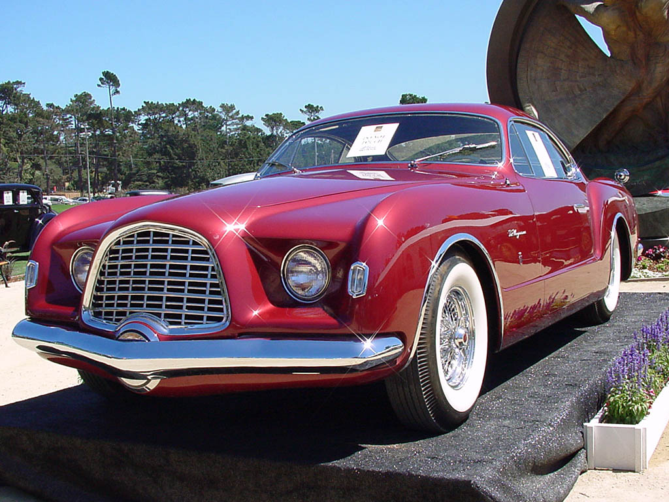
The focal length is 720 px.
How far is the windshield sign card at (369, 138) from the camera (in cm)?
402.3
